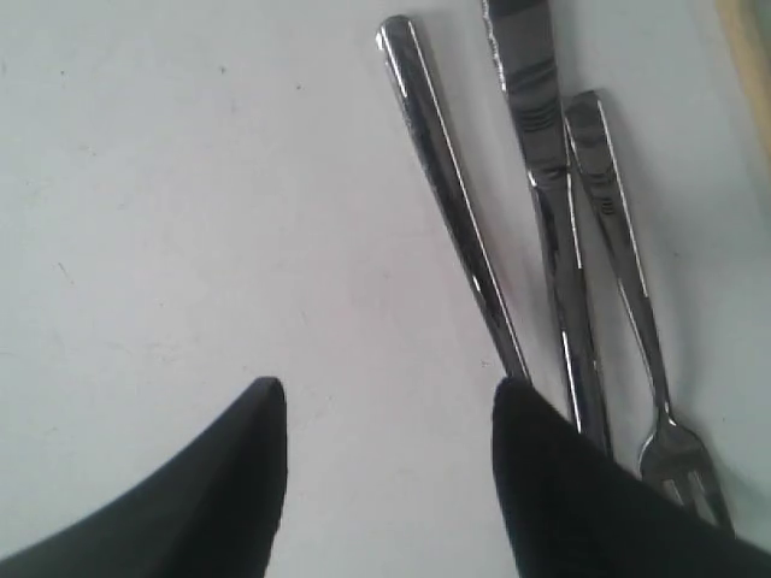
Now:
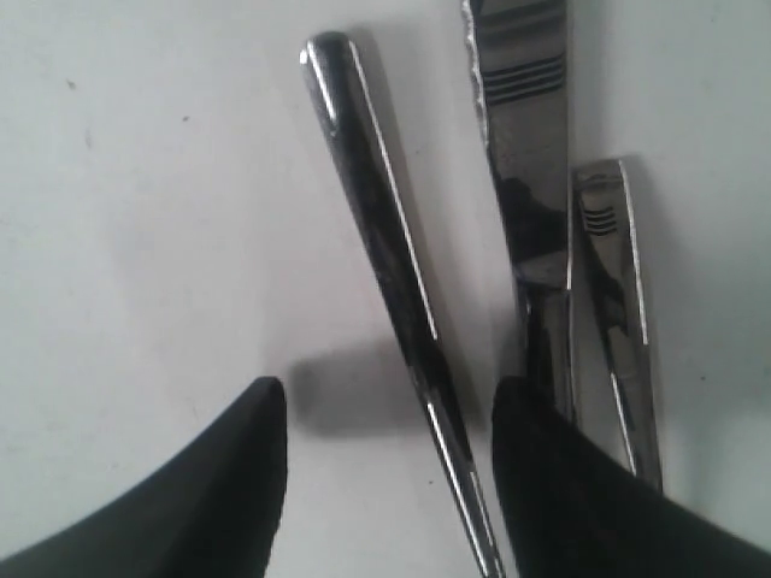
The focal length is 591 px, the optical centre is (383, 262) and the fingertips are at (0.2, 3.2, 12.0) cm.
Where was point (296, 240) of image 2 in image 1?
[374, 168]
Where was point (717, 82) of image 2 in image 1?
[654, 29]
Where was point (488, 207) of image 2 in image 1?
[507, 135]
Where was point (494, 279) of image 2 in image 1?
[515, 191]
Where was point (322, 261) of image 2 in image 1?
[392, 182]
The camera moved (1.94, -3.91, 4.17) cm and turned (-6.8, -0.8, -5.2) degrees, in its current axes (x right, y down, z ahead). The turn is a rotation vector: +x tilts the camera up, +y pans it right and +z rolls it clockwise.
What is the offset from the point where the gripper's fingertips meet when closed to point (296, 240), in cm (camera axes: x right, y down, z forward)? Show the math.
Same point in image 1: (374, 168)
Lens distortion: small
With the camera's turn undone = (374, 168) rotated by (6.8, 0.8, 5.2) degrees = (394, 94)
Parallax in y = 94 - 240 = -146 px
Pixels from centre = 94 - 262 = -168 px
Depth = (focal length * move down - pixels from centre * move ahead) / parallax = (591 * (-3.91) - (-168) * 4.17) / (-146) = (-2310.81 - (-700.56)) / (-146) = -1610.25 / (-146) = 11.0 cm
Right of the camera = (x - centre x) * depth / focal length = (296 - 383) * 11.0 / 591 = -1.6 cm
Down from the camera = (y - centre y) * depth / focal length = (240 - 262) * 11.0 / 591 = -0.4 cm
From the fingertips = (right, down, depth) - fingertips = (-1.6, -0.4, 11.0) - (0.2, 3.2, 12.0) = (-1.8, -3.6, -1.0) cm
If I closed now, would that point be between the fingertips? no
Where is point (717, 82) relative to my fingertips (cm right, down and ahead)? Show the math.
Same point in image 1: (654, 29)
Lens distortion: small
With the camera's turn undone = (654, 29) rotated by (6.8, 0.8, 5.2) degrees = (704, -30)
Parallax in y = -30 - 82 = -112 px
Pixels from centre = -30 - 262 = -292 px
Depth = (focal length * move down - pixels from centre * move ahead) / parallax = (591 * (-3.91) - (-292) * 4.17) / (-112) = (-2310.81 - (-1217.64)) / (-112) = -1093.17 / (-112) = 9.8 cm
Right of the camera = (x - centre x) * depth / focal length = (717 - 383) * 9.8 / 591 = 5.5 cm
Down from the camera = (y - centre y) * depth / focal length = (82 - 262) * 9.8 / 591 = -3.0 cm
From the fingertips = (right, down, depth) - fingertips = (5.5, -3.0, 9.8) - (0.2, 3.2, 12.0) = (5.3, -6.2, -2.2) cm
If I closed now, would that point be between the fingertips? no
